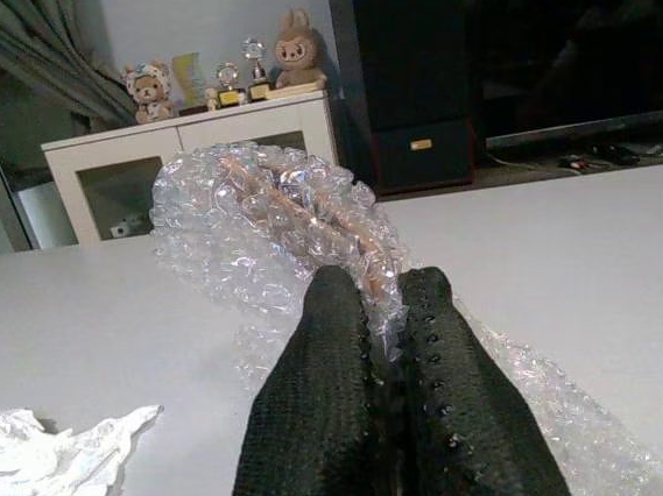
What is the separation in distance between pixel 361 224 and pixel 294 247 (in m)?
0.02

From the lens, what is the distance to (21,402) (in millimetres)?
326

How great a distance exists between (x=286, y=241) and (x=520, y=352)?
73mm

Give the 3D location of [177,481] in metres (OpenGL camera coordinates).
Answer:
(-0.075, -0.114, -0.229)

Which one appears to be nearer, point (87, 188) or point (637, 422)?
point (637, 422)

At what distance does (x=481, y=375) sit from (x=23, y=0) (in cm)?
163.8

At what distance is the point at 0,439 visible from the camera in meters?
0.25

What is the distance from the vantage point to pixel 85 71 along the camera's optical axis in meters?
1.34

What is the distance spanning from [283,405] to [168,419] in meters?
0.25

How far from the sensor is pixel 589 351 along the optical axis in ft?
0.88

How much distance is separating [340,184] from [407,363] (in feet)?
0.23

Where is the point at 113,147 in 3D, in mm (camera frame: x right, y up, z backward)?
(-508, 235, -1102)

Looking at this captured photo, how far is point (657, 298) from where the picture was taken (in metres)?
0.31

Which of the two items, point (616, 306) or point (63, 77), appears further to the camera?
point (63, 77)

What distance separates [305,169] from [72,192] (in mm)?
1201

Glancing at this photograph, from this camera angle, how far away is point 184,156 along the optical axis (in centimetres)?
13.9

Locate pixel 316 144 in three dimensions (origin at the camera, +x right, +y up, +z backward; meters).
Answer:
(-0.034, 0.232, -1.059)

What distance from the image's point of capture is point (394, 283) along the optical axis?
0.335ft

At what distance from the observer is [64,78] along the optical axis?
135.1 centimetres

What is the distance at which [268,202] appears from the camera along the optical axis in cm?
12.0

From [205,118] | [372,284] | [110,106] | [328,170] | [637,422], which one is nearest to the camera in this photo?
[372,284]

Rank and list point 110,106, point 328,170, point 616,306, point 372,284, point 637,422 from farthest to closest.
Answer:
point 110,106 > point 616,306 > point 637,422 > point 328,170 > point 372,284

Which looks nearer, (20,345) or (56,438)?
(56,438)
